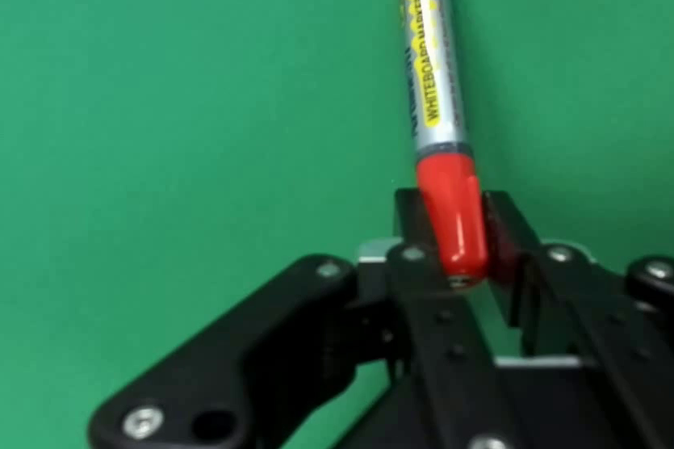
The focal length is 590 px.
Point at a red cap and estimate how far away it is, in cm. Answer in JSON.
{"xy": [448, 182], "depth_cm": 17.1}
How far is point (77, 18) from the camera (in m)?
0.314
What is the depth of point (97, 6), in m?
0.309
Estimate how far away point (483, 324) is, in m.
0.201
